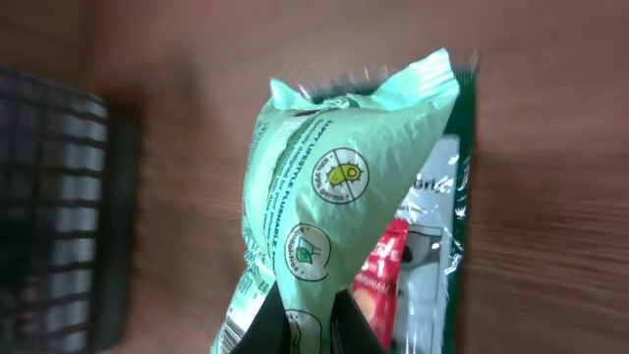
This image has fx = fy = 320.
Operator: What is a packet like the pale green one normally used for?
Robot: Holding and protecting a product
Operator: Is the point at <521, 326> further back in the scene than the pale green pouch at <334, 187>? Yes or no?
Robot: yes
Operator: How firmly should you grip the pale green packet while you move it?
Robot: Gently, without crushing or tearing it
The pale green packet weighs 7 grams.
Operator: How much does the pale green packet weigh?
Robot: The pale green packet weighs 7 grams.
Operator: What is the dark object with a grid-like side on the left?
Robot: A basket
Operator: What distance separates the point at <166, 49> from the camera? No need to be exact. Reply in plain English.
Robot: Looking through the camera, the point at <166, 49> is about 39cm away.
